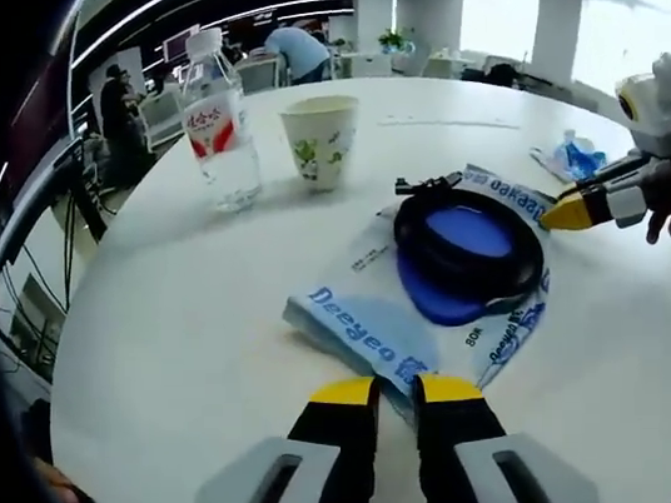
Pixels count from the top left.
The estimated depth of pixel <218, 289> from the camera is 181 mm.
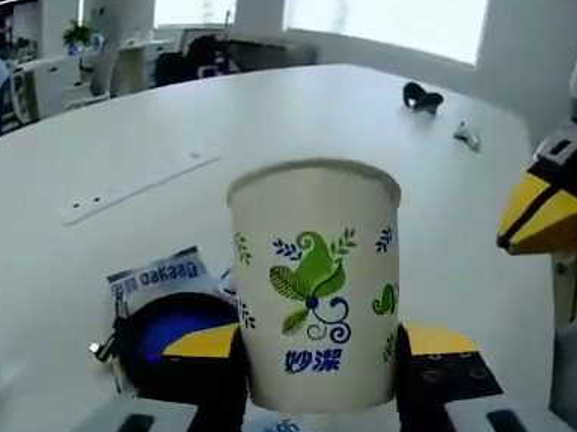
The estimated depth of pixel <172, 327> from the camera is 246 mm.
